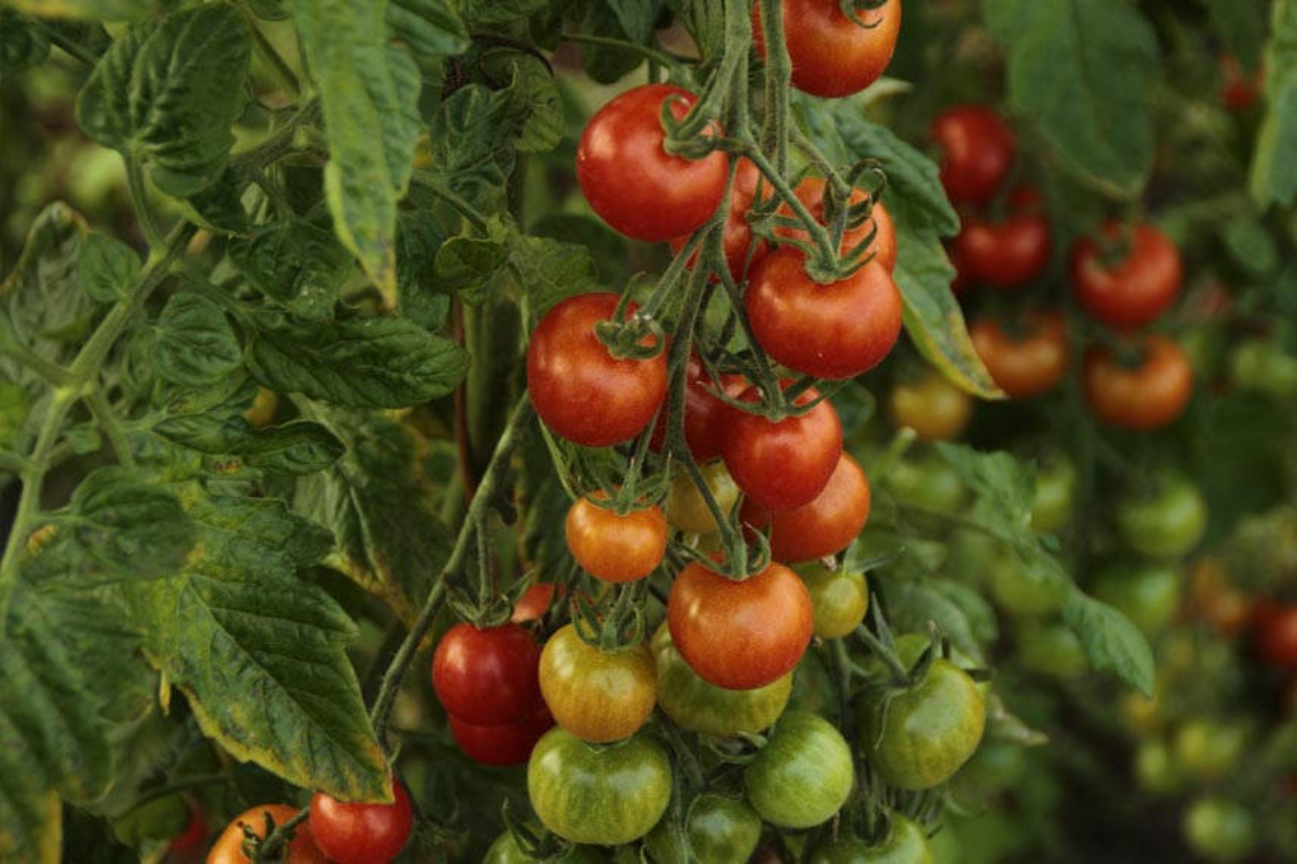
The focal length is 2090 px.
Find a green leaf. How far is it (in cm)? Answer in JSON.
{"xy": [355, 361], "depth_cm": 46.9}
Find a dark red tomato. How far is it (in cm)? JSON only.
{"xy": [823, 316], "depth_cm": 44.1}
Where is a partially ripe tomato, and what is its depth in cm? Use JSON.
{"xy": [647, 169], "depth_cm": 43.0}
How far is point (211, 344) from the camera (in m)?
0.456
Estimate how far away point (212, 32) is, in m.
0.440
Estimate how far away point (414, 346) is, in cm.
46.8
